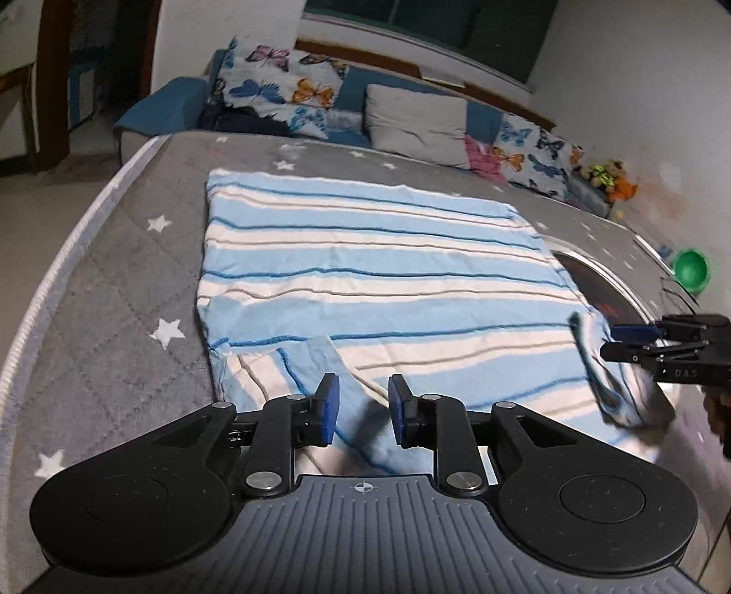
Input: Camera distance of the surface at (389, 107), in inches? Tell me briefly.
Output: Estimated at 62.2 inches.
Input: What's farther from the viewpoint: the surface at (373, 165) or the surface at (314, 405)? Answer in a sentence.
Output: The surface at (373, 165) sits farther back.
Input: Depth estimate for the surface at (407, 92), please. Measure in inches. Tell me briefly.
Output: 61.9 inches or so.
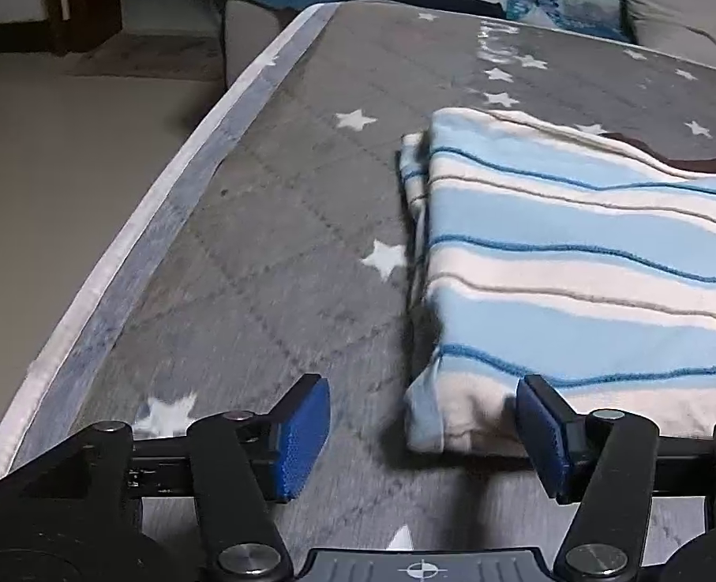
Input: Camera distance of the surface at (406, 497), in inches? Tell me briefly.
Output: Estimated at 6.9 inches.
Input: What's farther from the viewpoint: the surface at (164, 503) or the surface at (630, 91)? Answer in a sentence.
Output: The surface at (630, 91) sits farther back.
Input: Depth estimate for the surface at (530, 228), please. Measure in inches. Tell me briefly.
Output: 9.4 inches or so.
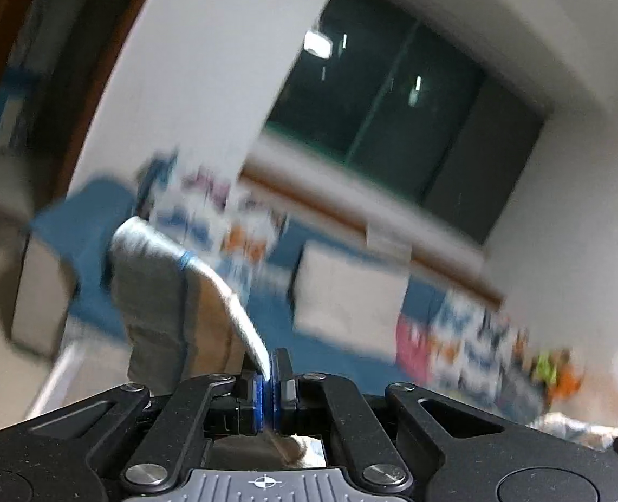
Input: Camera distance of the surface at (360, 34), in inches? Tell me briefly.
Output: Estimated at 97.1 inches.
Input: What's farther from the viewpoint: the surface at (58, 246) or the surface at (548, 320)? Answer in a sentence.
Output: The surface at (548, 320) sits farther back.
Input: Depth estimate for the surface at (319, 203), please. Measure in inches. Tell me briefly.
Output: 88.2 inches or so.
